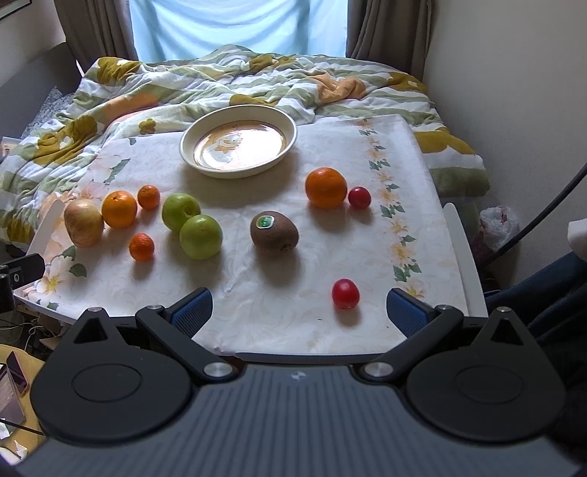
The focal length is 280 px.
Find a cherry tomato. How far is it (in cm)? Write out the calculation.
Pixel: (359, 197)
Edge pixels: (347, 197), (371, 197)
Span in pixels = 371 - 347 = 24 px
Physical span ~ 3.2 cm
Distance = focal length * physical span / span in pixels = 280 * 3.2 / 24 = 37.3 cm
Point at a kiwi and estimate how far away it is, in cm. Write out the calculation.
Pixel: (274, 232)
Edge pixels: (251, 237), (295, 227)
Span in pixels = sqrt((295 - 251)**2 + (237 - 227)**2) = 45 px
Physical span ~ 5.2 cm
Distance = focal length * physical span / span in pixels = 280 * 5.2 / 45 = 32.4 cm
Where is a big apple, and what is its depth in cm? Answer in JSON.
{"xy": [84, 222], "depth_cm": 29.0}
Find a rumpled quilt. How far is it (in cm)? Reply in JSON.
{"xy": [220, 76], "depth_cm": 101.2}
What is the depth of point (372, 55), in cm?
125.2
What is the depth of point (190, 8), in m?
1.115
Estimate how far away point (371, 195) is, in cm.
38.7
